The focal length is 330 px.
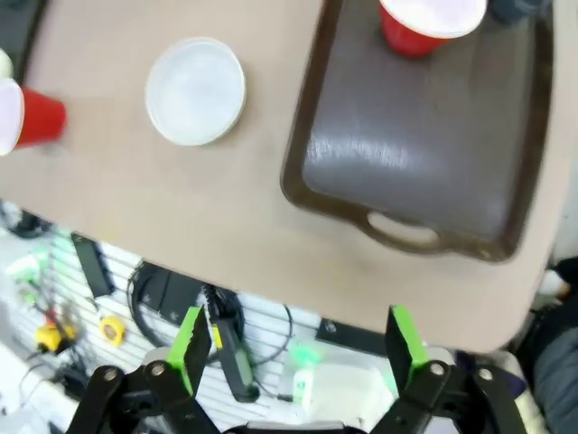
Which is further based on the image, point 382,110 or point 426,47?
point 382,110

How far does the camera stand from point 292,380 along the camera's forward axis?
0.562 metres

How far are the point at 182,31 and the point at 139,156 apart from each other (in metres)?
0.172

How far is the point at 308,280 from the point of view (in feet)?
1.264

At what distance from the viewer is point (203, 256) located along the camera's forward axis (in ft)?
1.310

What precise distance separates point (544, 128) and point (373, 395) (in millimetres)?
454

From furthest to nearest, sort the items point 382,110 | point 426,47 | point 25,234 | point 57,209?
point 25,234 → point 57,209 → point 382,110 → point 426,47

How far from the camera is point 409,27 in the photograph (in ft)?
0.724

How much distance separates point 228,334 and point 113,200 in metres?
0.287

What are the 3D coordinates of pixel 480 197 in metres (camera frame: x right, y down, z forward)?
(0.217, -0.031, 0.336)

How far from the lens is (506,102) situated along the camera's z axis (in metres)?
0.310

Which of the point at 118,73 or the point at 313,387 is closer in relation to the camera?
the point at 118,73

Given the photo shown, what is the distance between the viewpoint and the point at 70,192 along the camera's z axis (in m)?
0.415

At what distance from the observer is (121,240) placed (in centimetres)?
41.5

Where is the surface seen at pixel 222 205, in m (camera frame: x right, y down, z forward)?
(-0.084, -0.022, 0.383)

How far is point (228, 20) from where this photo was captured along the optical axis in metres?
0.340

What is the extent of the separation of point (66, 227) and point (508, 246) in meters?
0.614

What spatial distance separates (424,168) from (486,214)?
0.311 ft

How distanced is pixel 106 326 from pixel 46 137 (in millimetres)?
422

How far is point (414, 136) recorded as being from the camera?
13.22 inches

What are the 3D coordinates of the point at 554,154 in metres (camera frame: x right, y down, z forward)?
(0.326, -0.087, 0.312)

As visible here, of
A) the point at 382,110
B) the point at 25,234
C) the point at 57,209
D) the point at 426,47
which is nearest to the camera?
the point at 426,47
